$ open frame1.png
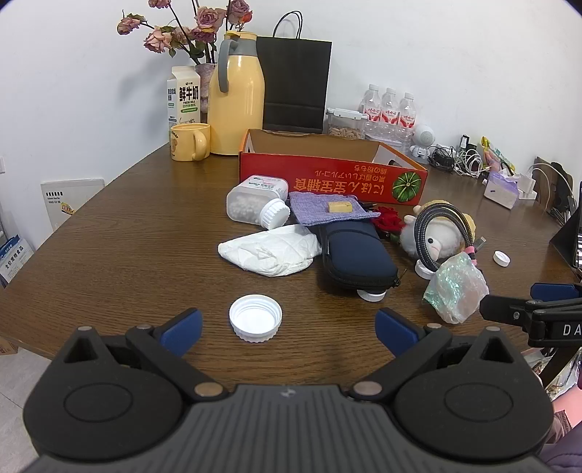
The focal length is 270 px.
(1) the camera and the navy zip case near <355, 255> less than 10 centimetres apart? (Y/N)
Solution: N
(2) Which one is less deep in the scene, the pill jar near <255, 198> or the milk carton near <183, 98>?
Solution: the pill jar
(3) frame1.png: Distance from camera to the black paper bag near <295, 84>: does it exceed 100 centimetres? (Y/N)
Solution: N
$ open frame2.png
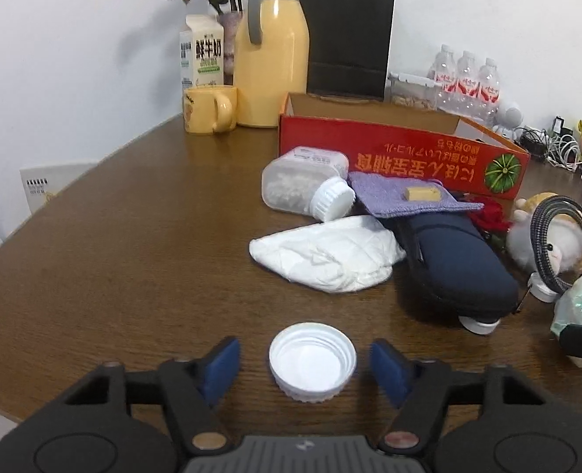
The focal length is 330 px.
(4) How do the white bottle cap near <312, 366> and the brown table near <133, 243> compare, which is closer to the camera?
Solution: the white bottle cap
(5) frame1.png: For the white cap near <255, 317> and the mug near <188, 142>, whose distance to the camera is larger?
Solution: the mug
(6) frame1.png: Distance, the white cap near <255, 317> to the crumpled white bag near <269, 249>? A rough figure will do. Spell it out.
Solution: nine centimetres
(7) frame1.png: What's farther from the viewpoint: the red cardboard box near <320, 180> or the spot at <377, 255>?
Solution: the red cardboard box near <320, 180>
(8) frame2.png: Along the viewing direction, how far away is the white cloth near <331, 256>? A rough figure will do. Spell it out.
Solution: twenty-two centimetres
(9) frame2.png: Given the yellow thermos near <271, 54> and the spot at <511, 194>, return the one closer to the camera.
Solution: the spot at <511, 194>
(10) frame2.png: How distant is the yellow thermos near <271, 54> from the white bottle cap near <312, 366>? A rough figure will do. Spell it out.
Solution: fifty-three centimetres
